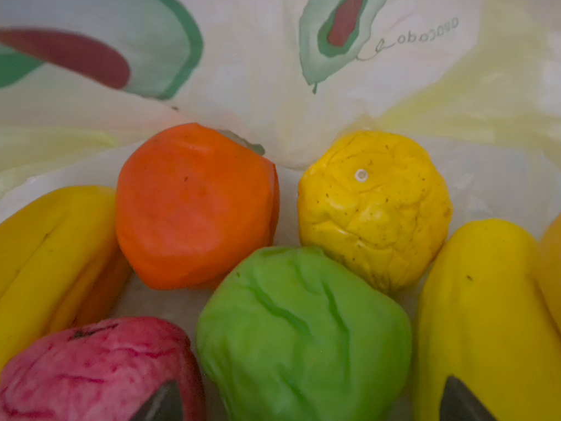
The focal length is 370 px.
Query: If I flick the piled toy fruit at (375, 204) sideways toward whichever left-or-right border of the image is closest, does it go right or left?
Result: right
Query: Picture a shutter sliding up over the image from the bottom. Which gets covered first: the piled toy fruit at (375, 204) or the lumpy green fruit at (301, 359)?
Result: the lumpy green fruit
